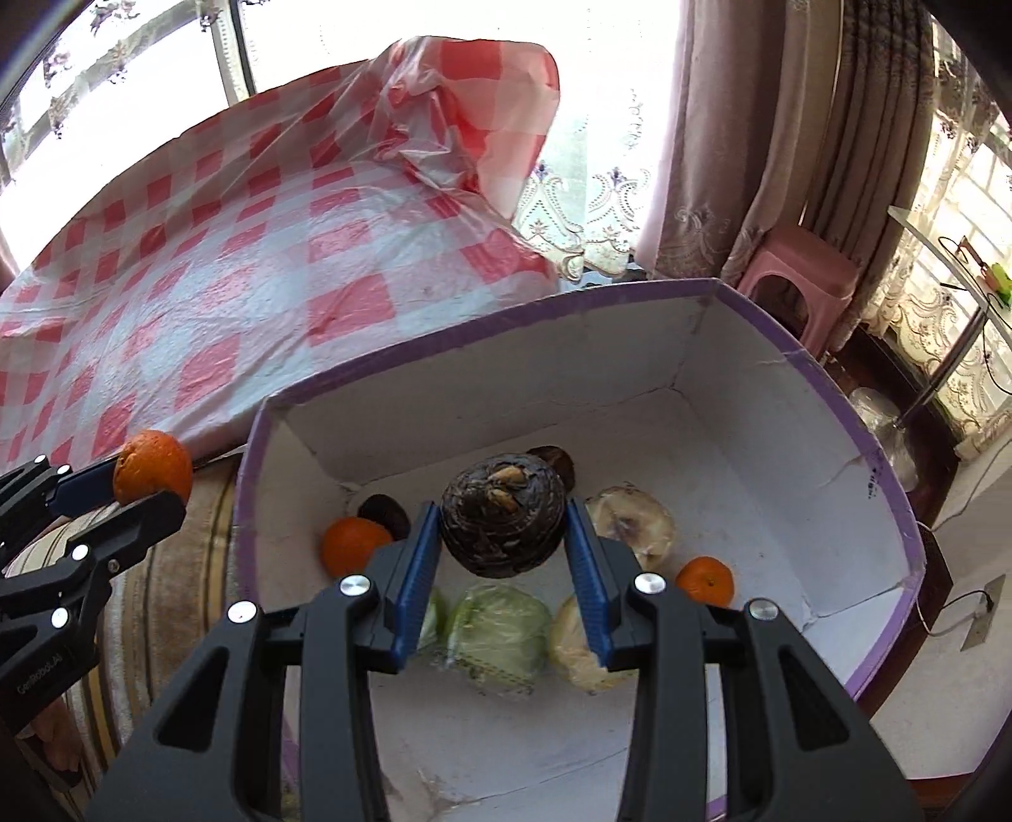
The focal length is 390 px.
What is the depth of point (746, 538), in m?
0.234
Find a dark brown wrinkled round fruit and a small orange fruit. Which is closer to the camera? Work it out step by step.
Dark brown wrinkled round fruit: pixel (504, 509), depth ≈ 10.8 cm
Small orange fruit: pixel (349, 540), depth ≈ 19.9 cm
Comparison: 10.8 < 19.9
Closer: dark brown wrinkled round fruit
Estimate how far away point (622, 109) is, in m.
0.696
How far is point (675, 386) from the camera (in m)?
0.312
